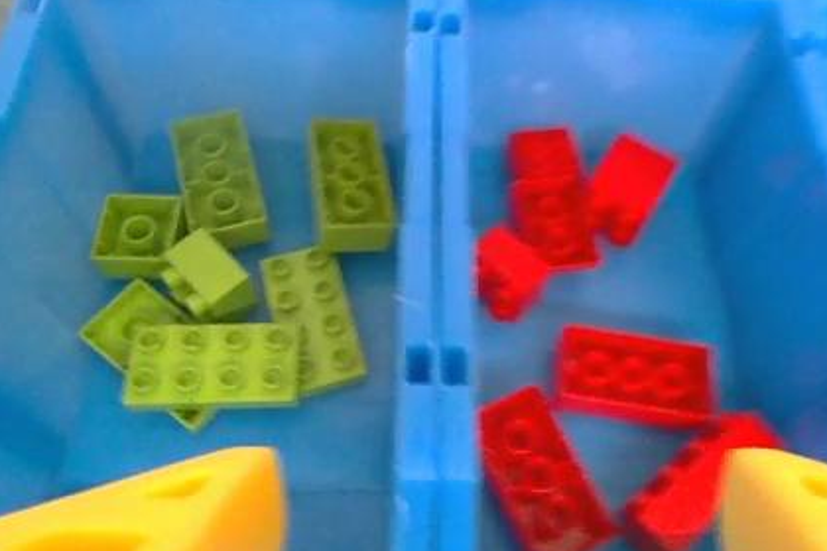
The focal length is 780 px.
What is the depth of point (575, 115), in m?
0.379
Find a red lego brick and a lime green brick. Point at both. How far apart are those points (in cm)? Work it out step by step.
Red lego brick: at (554, 510), depth ≈ 28.9 cm
Lime green brick: at (306, 290), depth ≈ 33.5 cm
Difference in the image plane ≈ 12.9 cm
Depth difference = 33.5 − 28.9 = 4.6 cm
Total distance = √(difference in the image plane² + depth difference²) = √(12.9² + 4.6²) = 13.7 cm
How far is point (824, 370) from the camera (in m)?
0.278
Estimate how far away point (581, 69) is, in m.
0.353
